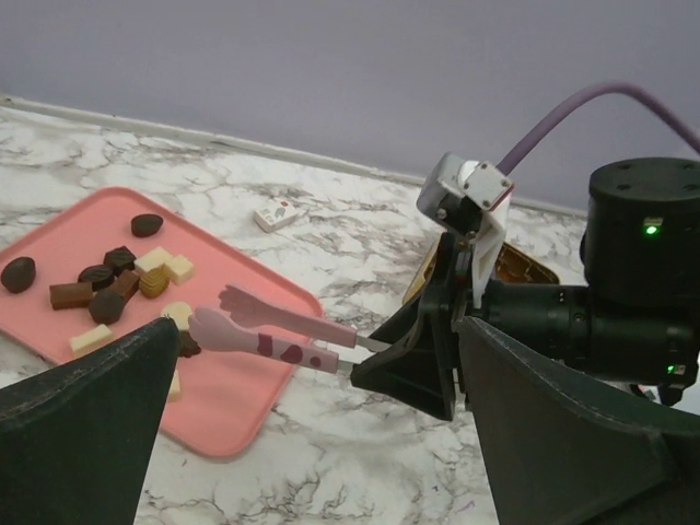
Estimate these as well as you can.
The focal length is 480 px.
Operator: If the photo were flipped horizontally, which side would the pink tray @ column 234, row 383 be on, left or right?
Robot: right
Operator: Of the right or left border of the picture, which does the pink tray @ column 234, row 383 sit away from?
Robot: right
